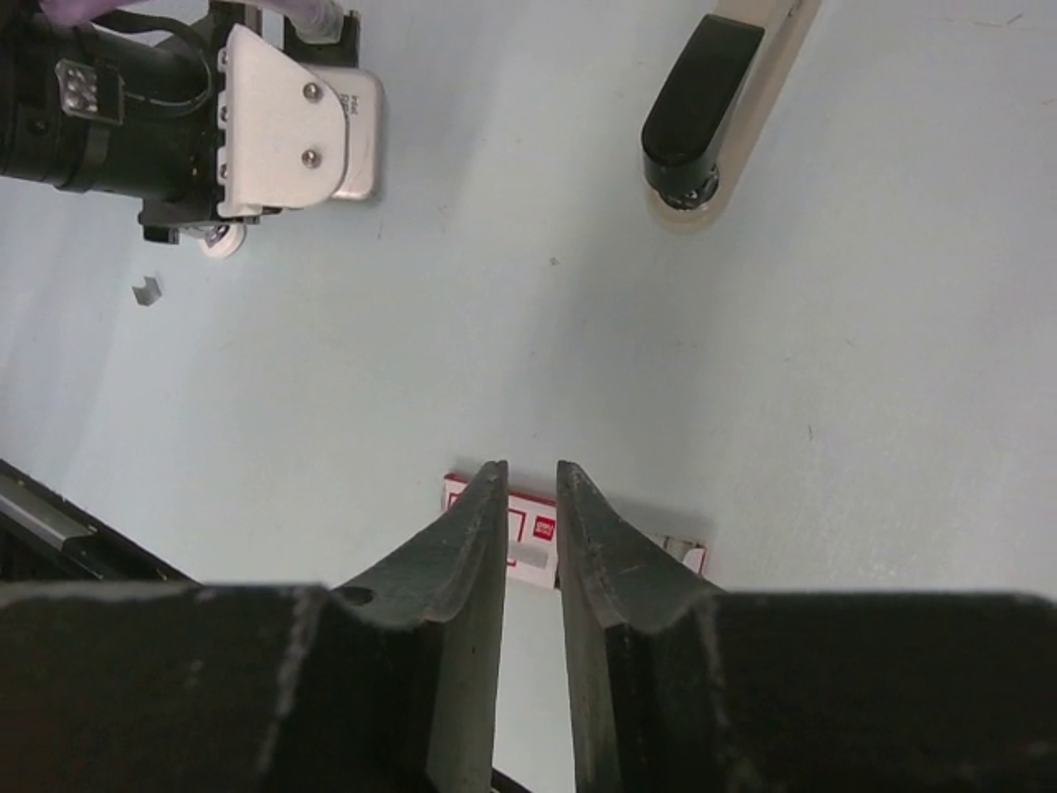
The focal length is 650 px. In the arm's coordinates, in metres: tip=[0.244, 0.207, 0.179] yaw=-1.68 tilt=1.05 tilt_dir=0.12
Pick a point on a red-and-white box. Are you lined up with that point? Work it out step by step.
Red-and-white box: pixel (534, 516)
Going straight down, the gripper lands at: (660, 473)
Error right in the picture ≈ -0.058 m
Error up in the picture ≈ -0.019 m
Picture right, in the arm's axes = (cos(yaw), sin(yaw)) = (cos(-1.68), sin(-1.68)) = (-0.109, -0.994)
Picture up, in the arm's axes = (-sin(yaw), cos(yaw)) = (0.994, -0.109)
Move = error right × picture right + error up × picture up = -0.058 × (-0.109, -0.994) + (-0.019) × (0.994, -0.109) = (-0.013, 0.060) m
New position = tip + move = (0.244, 0.207) + (-0.013, 0.060) = (0.231, 0.267) m
Length of the move = √((-0.013)² + 0.060²) = 0.061 m
Lined up (within 0.02 m)? 0.061 ≥ 0.02, so no
